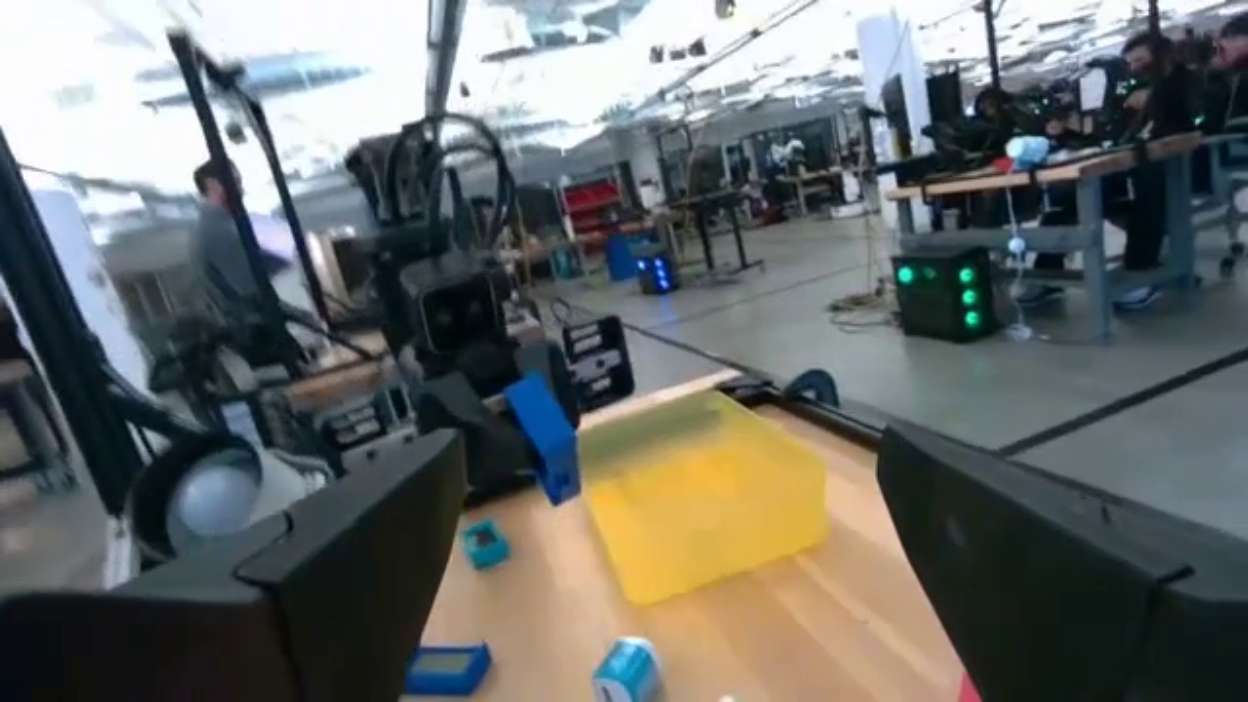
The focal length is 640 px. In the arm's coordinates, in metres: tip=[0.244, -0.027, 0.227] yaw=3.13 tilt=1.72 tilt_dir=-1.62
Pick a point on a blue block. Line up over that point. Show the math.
Blue block: pixel (535, 406)
Going straight down, the gripper lands: below the image
Gap right in the image ≈ -0.059 m
Gap up in the image ≈ 0.175 m
Image right, in the arm's axes = (cos(yaw), sin(yaw)) = (cos(3.13), sin(3.13)) = (-1.000, 0.012)
Image up, in the arm's axes = (-sin(yaw), cos(yaw)) = (-0.012, -1.000)
Move = gap right × image right + gap up × image up = -0.059 × (-1.000, 0.012) + 0.175 × (-0.012, -1.000) = (0.057, -0.176) m
Target = tip + move = (0.244, -0.027) + (0.057, -0.176) = (0.301, -0.203) m
Length of the move = √(0.057² + (-0.176)²) = 0.185 m
Lined up before moving (within 0.02 m)? 0.185 ≥ 0.02, so no
